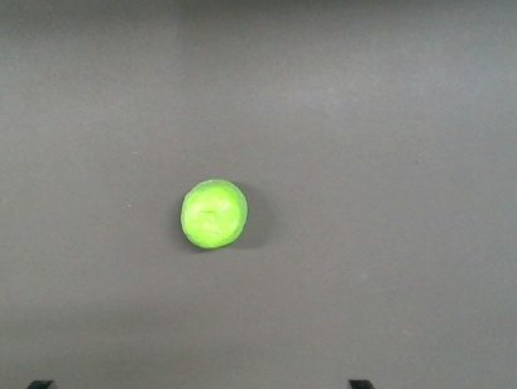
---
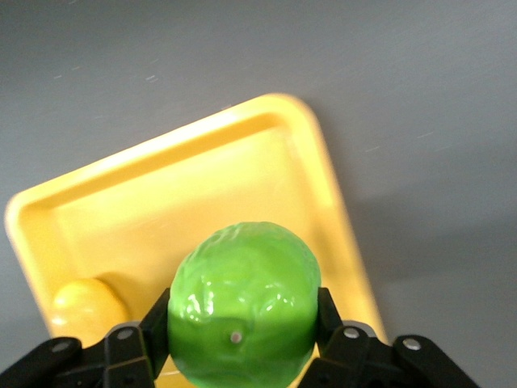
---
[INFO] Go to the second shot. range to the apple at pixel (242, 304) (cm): 11.4
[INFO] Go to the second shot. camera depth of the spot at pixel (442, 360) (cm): 9.5
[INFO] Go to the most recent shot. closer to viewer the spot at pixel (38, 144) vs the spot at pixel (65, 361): spot at pixel (65, 361)
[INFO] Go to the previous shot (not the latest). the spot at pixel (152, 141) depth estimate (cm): 57.4
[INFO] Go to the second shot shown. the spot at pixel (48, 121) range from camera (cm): 32.5
